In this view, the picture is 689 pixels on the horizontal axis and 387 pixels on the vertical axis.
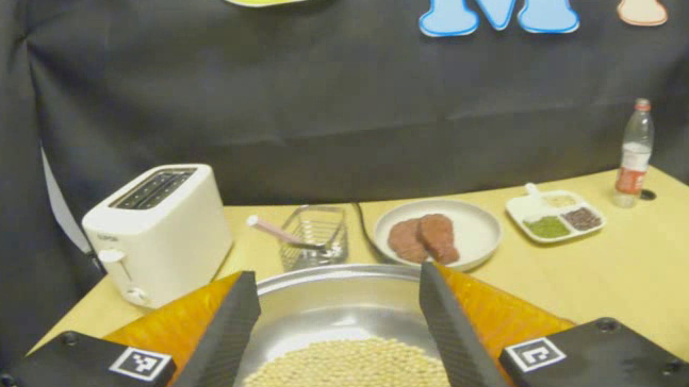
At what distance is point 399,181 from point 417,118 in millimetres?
161

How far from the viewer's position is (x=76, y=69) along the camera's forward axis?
0.58 meters

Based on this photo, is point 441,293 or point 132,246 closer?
point 441,293

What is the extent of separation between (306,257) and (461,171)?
0.41 m

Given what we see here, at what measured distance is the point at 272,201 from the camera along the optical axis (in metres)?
0.77

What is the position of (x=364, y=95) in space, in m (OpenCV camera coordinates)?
(0.041, -0.216, 0.636)

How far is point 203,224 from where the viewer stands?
0.50m

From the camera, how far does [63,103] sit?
62.1cm

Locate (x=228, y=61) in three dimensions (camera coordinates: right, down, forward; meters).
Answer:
(-0.232, -0.291, 0.597)

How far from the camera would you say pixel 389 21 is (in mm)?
562

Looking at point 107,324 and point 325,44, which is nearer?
point 107,324

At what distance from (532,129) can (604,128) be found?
222 millimetres

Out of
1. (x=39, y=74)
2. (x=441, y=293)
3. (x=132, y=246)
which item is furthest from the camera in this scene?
(x=39, y=74)

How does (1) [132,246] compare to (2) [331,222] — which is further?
(2) [331,222]

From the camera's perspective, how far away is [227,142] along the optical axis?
2.267 ft

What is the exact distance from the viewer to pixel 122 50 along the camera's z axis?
0.57m

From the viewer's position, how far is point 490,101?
62.5 centimetres

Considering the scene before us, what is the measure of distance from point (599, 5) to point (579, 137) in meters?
0.35

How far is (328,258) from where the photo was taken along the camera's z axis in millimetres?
489

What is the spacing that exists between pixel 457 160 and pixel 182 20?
67.0 cm

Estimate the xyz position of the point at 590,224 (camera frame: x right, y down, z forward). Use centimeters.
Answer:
(43.2, 9.1, 49.1)

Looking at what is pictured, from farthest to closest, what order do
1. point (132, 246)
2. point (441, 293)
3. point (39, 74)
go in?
point (39, 74) → point (132, 246) → point (441, 293)

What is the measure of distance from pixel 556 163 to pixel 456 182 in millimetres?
253
